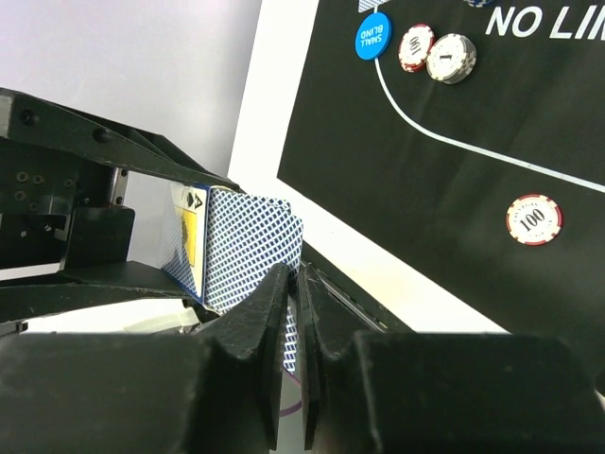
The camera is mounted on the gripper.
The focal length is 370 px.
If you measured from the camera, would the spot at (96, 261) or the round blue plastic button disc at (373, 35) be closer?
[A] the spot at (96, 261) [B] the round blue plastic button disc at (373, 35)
A
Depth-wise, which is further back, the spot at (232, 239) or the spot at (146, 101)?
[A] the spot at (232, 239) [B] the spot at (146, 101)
B
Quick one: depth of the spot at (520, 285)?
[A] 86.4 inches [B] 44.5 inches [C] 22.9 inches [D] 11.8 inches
D
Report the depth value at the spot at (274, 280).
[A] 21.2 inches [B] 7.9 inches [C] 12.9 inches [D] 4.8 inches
D
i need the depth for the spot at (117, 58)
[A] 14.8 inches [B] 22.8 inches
B
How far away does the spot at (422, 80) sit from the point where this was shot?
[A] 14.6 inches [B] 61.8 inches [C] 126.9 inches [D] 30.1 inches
A
